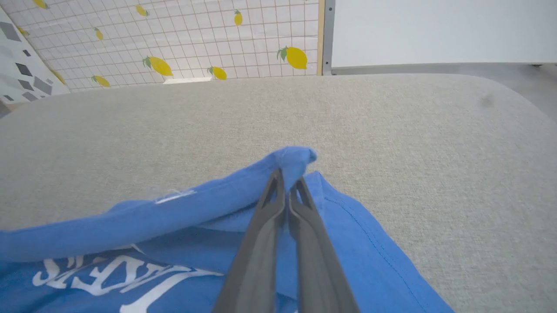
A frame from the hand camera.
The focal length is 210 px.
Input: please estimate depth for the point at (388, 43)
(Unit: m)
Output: The camera is 0.93 metres from the point at (388, 43).
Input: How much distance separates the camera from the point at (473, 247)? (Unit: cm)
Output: Around 17 centimetres.
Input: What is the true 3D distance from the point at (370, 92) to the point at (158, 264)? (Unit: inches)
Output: 14 inches
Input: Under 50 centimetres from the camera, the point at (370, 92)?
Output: Yes
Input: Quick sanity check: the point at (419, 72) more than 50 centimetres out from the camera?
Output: Yes
